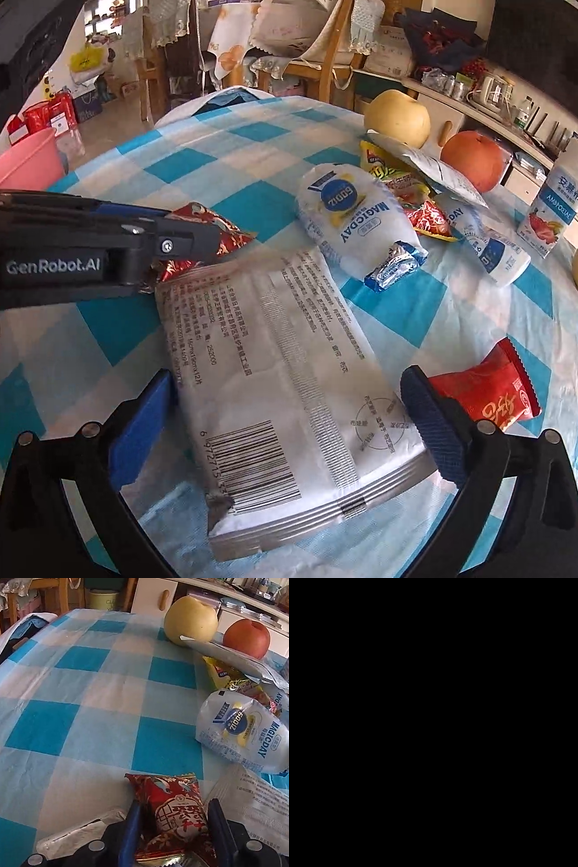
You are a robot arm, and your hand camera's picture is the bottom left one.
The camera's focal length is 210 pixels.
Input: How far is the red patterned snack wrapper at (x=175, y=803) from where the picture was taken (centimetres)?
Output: around 10.9 centimetres
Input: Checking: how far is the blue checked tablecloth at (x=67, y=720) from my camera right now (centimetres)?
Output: around 17.5 centimetres
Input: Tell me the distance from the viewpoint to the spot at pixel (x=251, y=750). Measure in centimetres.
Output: around 15.3 centimetres
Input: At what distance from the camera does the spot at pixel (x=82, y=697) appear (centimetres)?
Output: around 19.8 centimetres
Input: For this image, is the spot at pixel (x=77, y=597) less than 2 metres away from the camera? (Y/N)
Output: Y
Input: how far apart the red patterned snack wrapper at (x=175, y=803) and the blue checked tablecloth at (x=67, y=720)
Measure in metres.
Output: around 0.115 metres
